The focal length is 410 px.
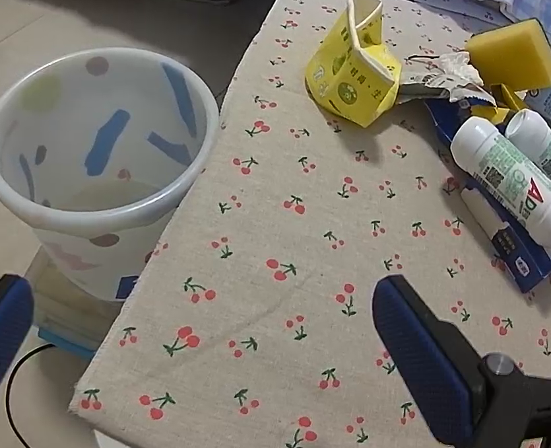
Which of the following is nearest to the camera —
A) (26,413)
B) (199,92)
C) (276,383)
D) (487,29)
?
(276,383)

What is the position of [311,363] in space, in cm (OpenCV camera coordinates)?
(2.0, 7.1, 20.0)

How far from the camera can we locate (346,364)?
20.2 cm

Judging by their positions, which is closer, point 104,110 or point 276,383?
point 276,383

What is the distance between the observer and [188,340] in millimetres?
196

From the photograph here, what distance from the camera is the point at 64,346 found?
35.3 cm

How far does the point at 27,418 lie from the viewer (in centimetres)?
39.7

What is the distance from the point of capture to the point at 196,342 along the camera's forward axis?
19.6 cm

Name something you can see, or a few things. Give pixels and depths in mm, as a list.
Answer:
- waste bin (100, 160): 417 mm

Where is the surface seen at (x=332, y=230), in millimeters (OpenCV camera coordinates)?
(35, 5, 247)

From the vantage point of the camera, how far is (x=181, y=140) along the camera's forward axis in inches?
14.79

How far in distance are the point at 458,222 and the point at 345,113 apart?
0.114 m

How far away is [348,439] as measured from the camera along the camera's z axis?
17.9 cm

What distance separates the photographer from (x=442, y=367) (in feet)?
0.261

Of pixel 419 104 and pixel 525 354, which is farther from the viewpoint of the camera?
pixel 419 104

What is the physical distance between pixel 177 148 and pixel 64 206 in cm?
15.1

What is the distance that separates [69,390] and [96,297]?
16.1 cm

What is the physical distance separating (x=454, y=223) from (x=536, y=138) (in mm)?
97
